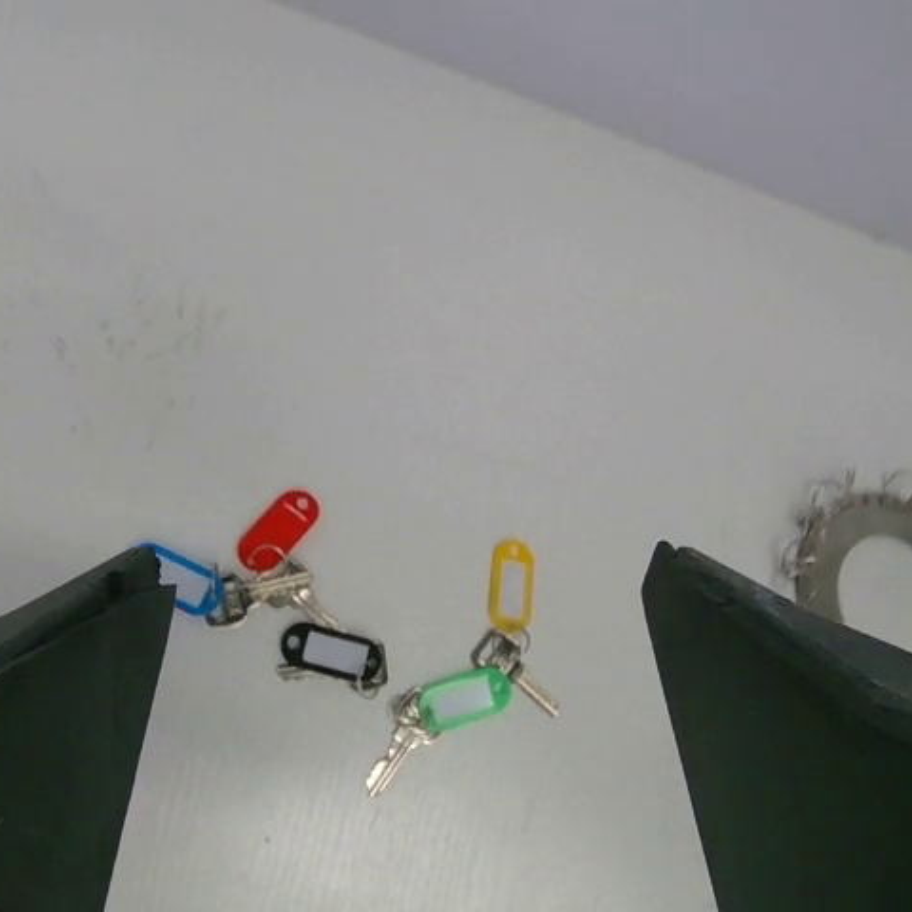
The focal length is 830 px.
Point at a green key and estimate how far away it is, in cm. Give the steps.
Location: (462, 698)
Edge pixels: (420, 713), (511, 683)
Size in pixels = sqrt((511 - 420)^2 + (713 - 683)^2) = 96 px
Physical size ≈ 4.7 cm
Distance = focal length * physical size / size in pixels = 830 * 4.7 / 96 = 40.6 cm
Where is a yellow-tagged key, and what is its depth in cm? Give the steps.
Location: (512, 555)
Edge pixels: (509, 631), (513, 540)
Size in pixels = sqrt((513 - 509)^2 + (631 - 540)^2) = 91 px
Physical size ≈ 4.7 cm
Distance = focal length * physical size / size in pixels = 830 * 4.7 / 91 = 42.9 cm
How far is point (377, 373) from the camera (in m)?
0.449
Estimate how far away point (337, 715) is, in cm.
38.7
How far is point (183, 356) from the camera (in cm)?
42.7
